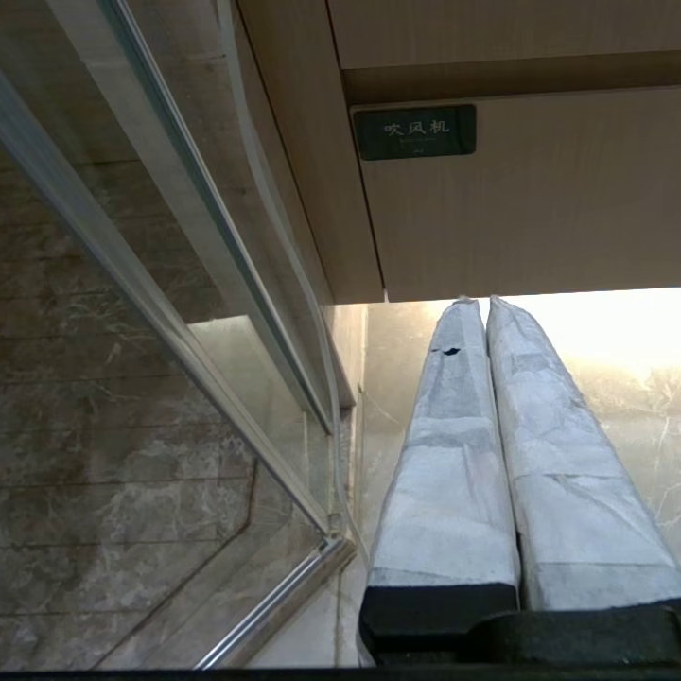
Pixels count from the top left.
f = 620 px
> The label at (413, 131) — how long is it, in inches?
approximately 3.9 inches
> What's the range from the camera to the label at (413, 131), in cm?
approximately 50.1 centimeters
